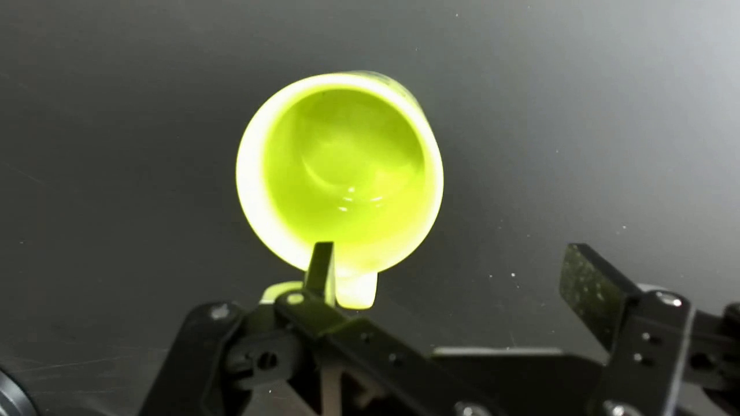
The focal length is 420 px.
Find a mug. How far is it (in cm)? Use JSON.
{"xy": [352, 145], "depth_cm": 26.3}
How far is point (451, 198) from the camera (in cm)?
27.3
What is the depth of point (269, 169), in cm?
20.5
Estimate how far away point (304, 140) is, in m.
0.258
